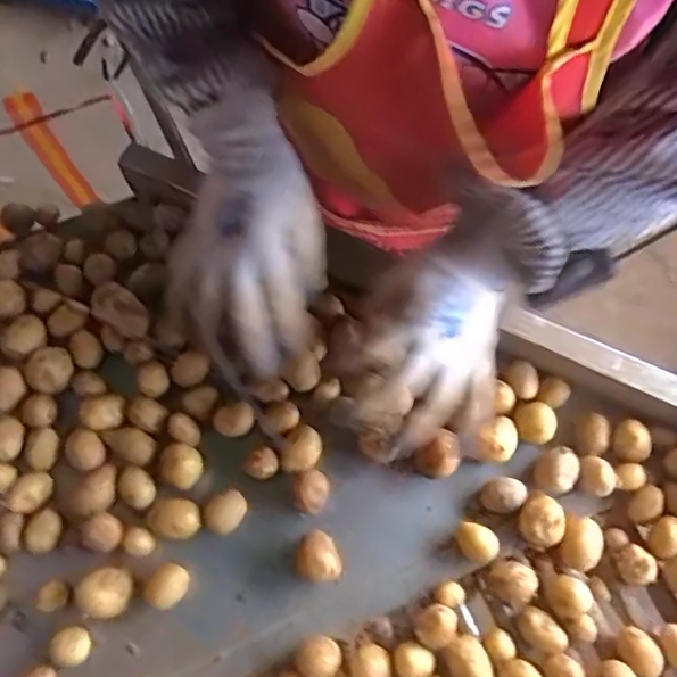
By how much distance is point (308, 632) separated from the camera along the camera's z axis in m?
0.50

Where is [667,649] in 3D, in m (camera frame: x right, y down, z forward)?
(0.250, 0.237, 0.492)

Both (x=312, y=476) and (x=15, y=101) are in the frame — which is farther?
(x=15, y=101)

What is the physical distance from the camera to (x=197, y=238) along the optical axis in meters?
0.47

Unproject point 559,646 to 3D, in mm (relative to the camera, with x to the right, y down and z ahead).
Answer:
(167, 234, 489)

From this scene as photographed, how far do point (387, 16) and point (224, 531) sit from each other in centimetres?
38.4

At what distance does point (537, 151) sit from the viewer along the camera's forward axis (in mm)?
381

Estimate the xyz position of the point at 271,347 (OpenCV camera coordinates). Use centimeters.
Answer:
(-4.7, 0.7, 45.7)

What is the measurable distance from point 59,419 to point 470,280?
13.95 inches

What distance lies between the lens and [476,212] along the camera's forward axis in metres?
0.46

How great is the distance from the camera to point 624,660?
487 mm

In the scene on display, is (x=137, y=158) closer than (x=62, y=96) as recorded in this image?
Yes

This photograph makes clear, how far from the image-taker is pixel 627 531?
1.711ft

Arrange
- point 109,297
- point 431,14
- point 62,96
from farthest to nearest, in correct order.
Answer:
1. point 62,96
2. point 109,297
3. point 431,14

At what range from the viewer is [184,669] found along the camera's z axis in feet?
1.59

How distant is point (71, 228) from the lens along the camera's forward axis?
23.38 inches

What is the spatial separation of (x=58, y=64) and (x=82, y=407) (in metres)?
1.30

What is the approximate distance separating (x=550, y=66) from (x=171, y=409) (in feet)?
1.28

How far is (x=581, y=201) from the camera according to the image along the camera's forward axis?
44.1 centimetres

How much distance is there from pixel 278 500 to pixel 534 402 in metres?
0.23

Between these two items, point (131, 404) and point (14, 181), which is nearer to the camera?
point (131, 404)

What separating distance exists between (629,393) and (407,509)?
8.29 inches

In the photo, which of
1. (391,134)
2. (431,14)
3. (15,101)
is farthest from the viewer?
(15,101)
